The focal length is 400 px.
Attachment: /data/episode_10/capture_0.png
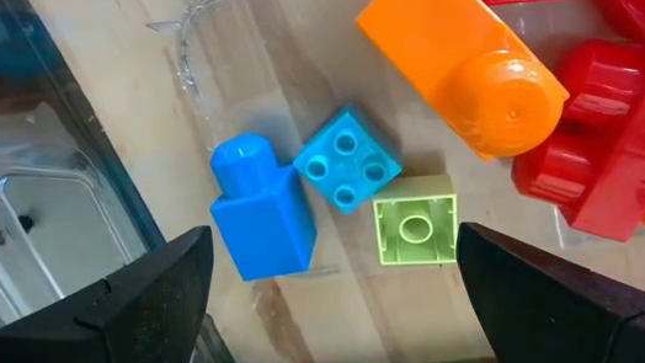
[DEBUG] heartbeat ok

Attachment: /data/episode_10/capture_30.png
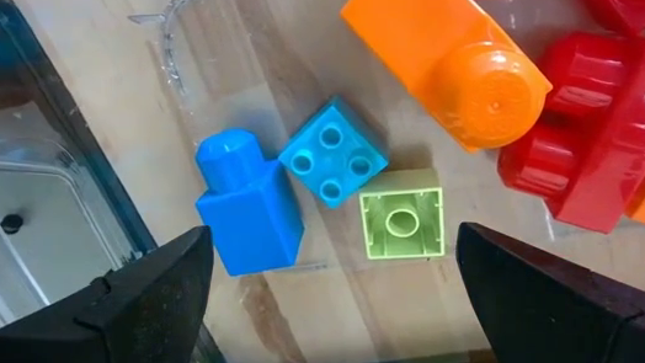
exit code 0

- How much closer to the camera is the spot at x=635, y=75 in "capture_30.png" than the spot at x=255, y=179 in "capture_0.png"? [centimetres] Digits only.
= 4.1
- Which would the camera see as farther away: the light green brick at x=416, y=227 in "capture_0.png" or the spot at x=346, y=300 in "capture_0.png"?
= spot at x=346, y=300 in "capture_0.png"
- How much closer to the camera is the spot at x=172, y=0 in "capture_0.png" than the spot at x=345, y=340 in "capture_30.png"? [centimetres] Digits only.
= 6.7
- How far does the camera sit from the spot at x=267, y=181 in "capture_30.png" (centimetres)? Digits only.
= 16.3
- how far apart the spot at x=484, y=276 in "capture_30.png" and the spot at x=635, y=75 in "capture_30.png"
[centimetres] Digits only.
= 8.1
